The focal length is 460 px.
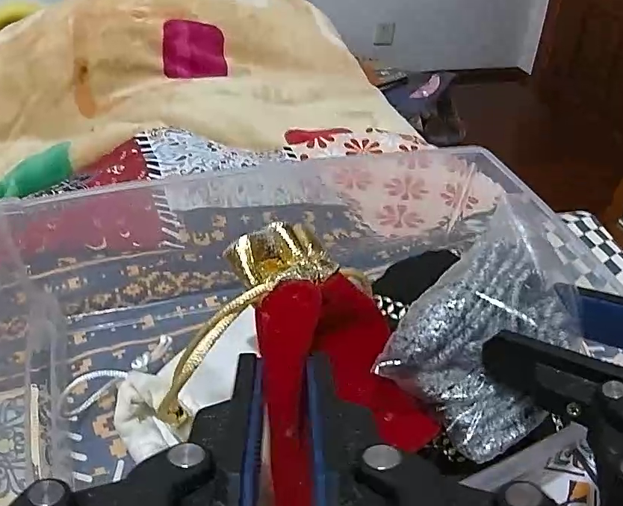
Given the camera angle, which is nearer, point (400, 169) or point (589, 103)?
point (400, 169)

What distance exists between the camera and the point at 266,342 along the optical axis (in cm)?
12.4

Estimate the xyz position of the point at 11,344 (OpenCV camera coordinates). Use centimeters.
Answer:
(-11.9, 3.7, 15.3)

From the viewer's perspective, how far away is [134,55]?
19.69 inches

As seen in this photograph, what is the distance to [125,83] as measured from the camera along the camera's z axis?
49.5 cm

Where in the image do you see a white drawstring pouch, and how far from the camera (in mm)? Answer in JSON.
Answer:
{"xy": [149, 413], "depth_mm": 158}

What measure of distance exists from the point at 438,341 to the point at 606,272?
10.1 centimetres

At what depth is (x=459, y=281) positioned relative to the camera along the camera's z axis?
5.81 inches

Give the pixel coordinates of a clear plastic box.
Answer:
(7, 308)

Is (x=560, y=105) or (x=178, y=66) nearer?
(x=178, y=66)

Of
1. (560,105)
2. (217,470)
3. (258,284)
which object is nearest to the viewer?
(217,470)

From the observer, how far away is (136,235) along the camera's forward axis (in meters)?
0.207

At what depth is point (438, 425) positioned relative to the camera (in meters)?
0.133

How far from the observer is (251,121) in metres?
0.479

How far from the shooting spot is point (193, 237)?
218 millimetres

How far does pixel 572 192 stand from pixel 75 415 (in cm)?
163.7

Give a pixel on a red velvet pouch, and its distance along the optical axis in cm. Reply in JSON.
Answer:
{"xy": [290, 360], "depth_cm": 12.1}

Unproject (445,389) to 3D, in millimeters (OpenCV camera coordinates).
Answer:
(41, 42, 133)

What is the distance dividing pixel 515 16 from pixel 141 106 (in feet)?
6.571

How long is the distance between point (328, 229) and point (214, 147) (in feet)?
0.602
